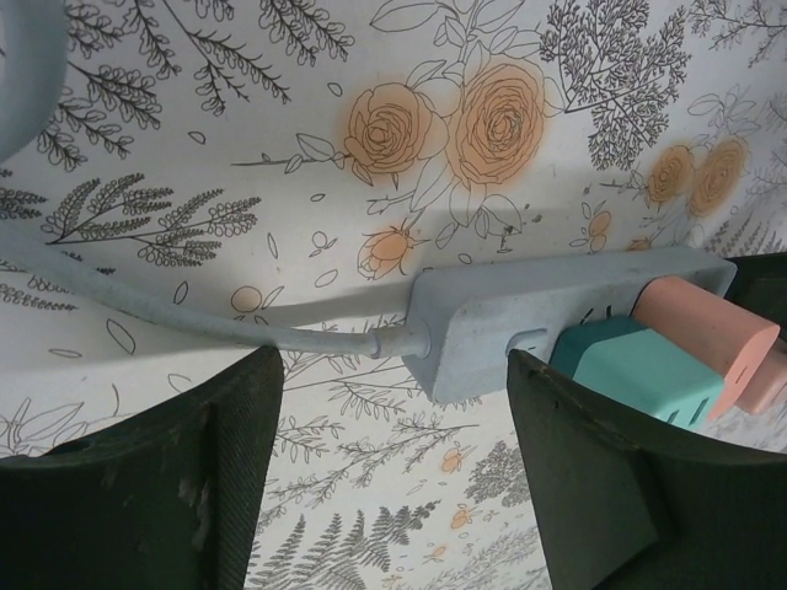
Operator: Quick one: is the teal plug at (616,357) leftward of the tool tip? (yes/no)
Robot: No
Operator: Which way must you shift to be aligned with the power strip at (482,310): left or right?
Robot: Right
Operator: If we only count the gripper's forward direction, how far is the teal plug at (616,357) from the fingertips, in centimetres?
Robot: 1.2 cm
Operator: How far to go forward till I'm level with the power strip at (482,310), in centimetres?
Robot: 1.7 cm
